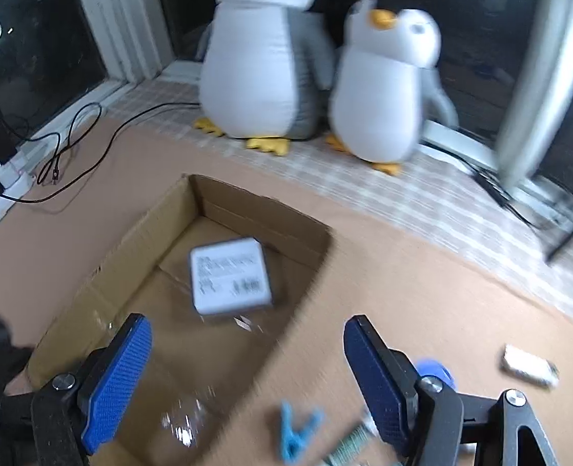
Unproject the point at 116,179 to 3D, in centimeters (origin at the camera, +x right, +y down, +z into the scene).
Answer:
(-23.9, -7.7, 39.8)

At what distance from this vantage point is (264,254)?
314mm

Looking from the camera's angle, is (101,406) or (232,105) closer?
(101,406)

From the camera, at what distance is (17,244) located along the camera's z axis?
335 mm

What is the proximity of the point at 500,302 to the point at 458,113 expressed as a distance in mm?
270

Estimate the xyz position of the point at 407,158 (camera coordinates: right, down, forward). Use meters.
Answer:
(0.169, -0.101, 0.407)

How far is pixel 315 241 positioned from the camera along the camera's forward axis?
282mm

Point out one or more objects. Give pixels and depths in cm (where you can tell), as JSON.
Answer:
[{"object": "small white block", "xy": [529, 363]}, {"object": "blue clip", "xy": [296, 436], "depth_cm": 21.0}]

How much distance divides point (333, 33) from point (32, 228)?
1.641 ft

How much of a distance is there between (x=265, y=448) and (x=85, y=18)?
2.470ft

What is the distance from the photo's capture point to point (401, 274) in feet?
0.999

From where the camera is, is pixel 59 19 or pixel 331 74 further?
pixel 59 19

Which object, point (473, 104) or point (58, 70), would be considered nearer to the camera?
point (473, 104)

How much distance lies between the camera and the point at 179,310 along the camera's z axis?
0.925 feet

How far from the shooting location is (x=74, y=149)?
0.452 m

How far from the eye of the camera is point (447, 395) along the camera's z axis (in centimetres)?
6.9

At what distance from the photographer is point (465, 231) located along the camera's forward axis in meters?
0.334

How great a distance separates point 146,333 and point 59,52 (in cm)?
63.6
